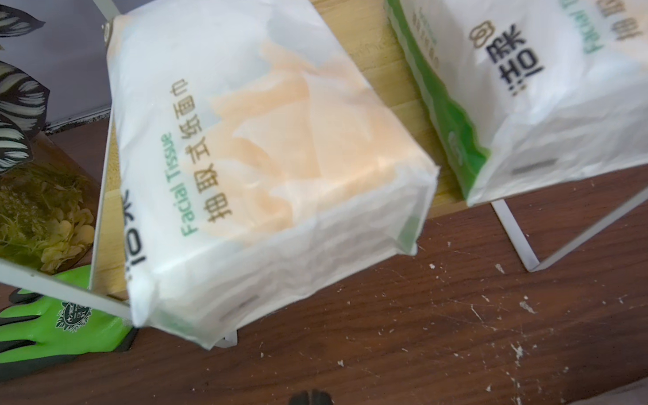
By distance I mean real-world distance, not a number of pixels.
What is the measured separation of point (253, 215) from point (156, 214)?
0.089 ft

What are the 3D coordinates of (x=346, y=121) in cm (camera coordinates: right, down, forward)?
(0.6, -2.1, 8.6)

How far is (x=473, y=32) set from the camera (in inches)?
4.32

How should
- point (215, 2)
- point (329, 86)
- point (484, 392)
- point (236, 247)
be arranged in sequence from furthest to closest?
point (484, 392)
point (215, 2)
point (329, 86)
point (236, 247)

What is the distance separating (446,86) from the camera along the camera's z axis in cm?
12.7

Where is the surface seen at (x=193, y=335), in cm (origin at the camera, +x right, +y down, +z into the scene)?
(-4.2, 3.9, 8.8)

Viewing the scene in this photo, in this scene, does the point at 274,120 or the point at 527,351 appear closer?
the point at 274,120

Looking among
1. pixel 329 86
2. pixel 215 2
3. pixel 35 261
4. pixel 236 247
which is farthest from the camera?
pixel 35 261

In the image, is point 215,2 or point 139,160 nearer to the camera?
point 139,160

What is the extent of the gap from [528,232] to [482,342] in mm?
110

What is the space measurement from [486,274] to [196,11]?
0.286 metres

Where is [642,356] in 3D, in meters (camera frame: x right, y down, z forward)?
(0.247, 0.113, 0.244)

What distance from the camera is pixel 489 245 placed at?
11.52 inches

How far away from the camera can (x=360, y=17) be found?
0.203 metres

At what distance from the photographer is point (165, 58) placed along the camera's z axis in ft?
0.352

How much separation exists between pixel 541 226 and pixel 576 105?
24.9 centimetres

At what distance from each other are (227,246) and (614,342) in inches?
12.81

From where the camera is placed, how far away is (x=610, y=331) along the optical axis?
25.4cm

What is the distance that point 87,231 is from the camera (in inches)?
12.81

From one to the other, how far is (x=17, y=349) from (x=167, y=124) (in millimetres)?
354

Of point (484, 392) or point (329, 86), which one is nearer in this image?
point (329, 86)

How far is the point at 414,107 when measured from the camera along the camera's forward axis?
0.530 feet

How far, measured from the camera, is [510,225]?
0.984ft
